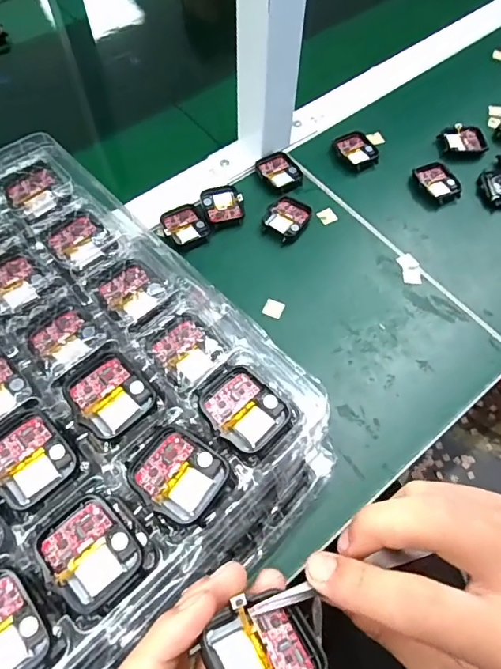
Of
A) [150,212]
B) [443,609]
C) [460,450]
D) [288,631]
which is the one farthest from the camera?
[460,450]

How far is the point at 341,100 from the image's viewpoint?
53.1cm

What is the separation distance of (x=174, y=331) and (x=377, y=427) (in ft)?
0.585

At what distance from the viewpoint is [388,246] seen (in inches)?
17.08

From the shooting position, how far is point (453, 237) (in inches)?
17.66

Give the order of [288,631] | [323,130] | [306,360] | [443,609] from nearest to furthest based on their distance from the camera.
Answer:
1. [443,609]
2. [288,631]
3. [306,360]
4. [323,130]

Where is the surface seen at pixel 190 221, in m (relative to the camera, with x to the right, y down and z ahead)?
(-0.056, -0.105, 0.434)

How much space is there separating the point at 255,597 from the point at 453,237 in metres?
0.379

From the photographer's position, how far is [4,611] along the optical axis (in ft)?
0.666

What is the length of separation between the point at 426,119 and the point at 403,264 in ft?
0.659

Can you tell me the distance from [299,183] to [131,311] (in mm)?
249

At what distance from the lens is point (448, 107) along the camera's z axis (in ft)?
1.716

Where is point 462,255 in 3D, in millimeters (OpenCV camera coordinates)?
(201, -75, 443)

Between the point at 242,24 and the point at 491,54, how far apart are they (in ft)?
1.182

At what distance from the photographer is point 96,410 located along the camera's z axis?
0.811 ft

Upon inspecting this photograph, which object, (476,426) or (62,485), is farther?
(476,426)

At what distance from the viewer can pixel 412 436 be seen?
1.168 ft

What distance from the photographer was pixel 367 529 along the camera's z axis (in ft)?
0.618

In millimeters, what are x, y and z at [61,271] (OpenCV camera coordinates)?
(-122, -40, 300)

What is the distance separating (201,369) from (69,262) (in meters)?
0.115

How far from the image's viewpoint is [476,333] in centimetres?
39.8

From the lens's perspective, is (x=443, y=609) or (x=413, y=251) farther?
(x=413, y=251)

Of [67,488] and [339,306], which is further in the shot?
[339,306]
